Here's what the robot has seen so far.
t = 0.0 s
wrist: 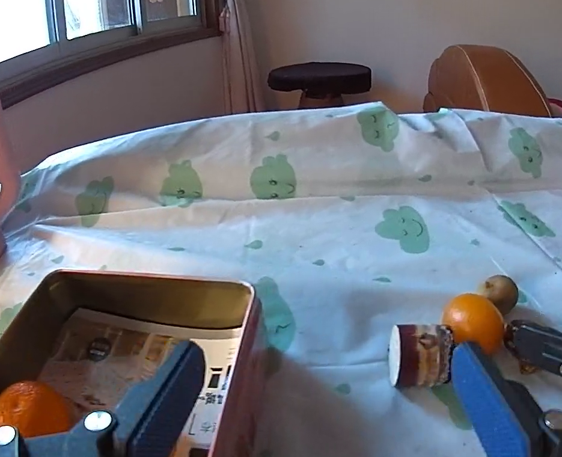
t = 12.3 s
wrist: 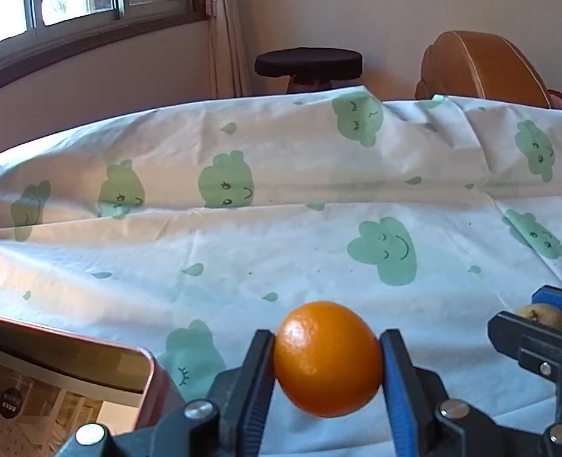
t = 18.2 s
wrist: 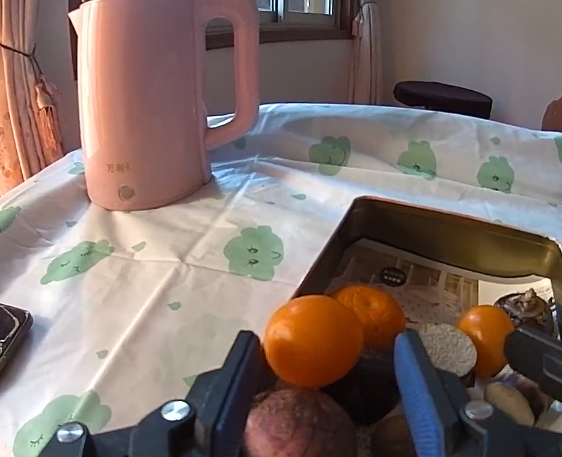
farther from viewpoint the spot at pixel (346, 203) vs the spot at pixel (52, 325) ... spot at pixel (346, 203)
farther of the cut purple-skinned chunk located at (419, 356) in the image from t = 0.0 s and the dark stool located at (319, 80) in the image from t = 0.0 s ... dark stool
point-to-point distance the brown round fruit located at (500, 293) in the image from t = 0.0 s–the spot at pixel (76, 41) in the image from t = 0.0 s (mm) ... 1576
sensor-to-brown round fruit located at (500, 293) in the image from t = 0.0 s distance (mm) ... 196
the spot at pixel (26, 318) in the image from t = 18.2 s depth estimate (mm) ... 204
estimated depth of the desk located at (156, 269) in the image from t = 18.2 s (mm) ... 256
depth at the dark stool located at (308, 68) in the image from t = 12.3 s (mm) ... 1780
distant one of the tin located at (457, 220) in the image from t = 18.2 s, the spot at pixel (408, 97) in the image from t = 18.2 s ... spot at pixel (408, 97) in the image from t = 18.2 s
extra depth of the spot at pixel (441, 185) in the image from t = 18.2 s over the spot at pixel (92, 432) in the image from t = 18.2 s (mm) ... 203
